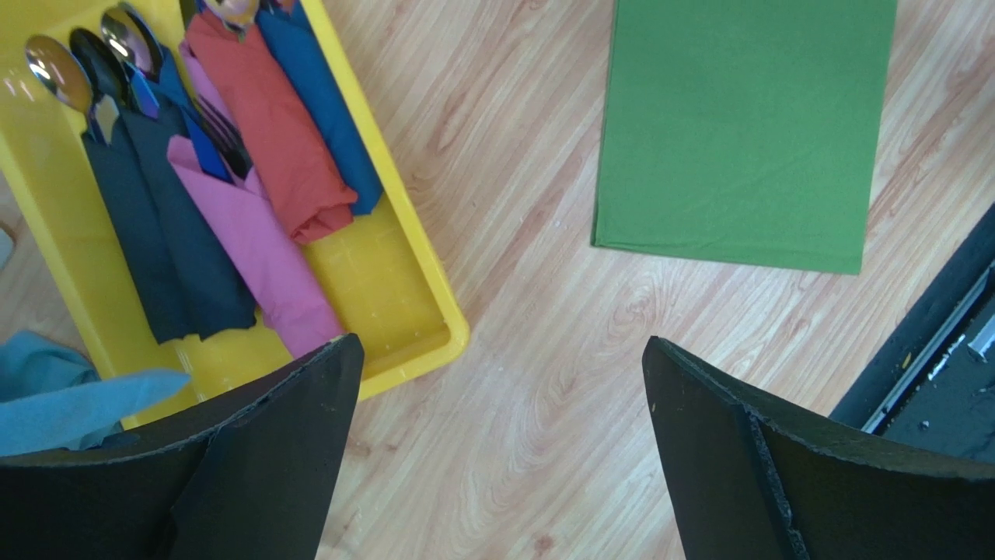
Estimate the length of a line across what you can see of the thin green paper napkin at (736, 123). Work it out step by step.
Real size ≈ 19.9 cm
Opposite edges: (605, 109), (877, 138)
Apparent size = √((877 − 605)² + (138 − 109)²) = 274 px
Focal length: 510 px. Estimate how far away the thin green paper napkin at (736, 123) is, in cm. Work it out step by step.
Depth = focal length × real size / apparent size = 510 × 19.9 / 274 = 37.0 cm
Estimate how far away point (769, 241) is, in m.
0.373
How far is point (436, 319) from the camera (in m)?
0.389
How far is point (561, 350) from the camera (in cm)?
38.7
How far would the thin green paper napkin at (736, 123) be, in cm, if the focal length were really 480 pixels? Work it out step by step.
Depth = focal length × real size / apparent size = 480 × 19.9 / 274 = 34.9 cm
